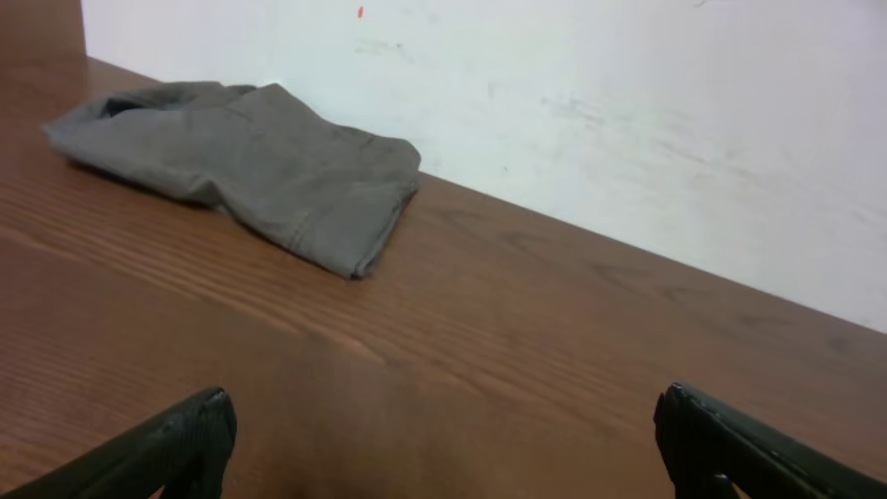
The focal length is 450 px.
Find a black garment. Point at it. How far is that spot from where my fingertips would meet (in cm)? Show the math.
Where the fingertips would meet: pixel (443, 409), depth ≈ 9.5 cm
Black garment: pixel (229, 147), depth ≈ 43.9 cm
Ahead = object depth − fingertip depth = 43.9 − 9.5 = 34.4 cm
Right of the fingertips ≈ -21.3 cm
Down from the fingertips ≈ -13.4 cm
Distance = √(ahead² + right² + down²) = √(34.4² + (-21.3)² + (-13.4)²) = 42.6 cm
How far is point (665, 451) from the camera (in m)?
0.092
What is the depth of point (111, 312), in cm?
28.3
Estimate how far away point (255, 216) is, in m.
0.376
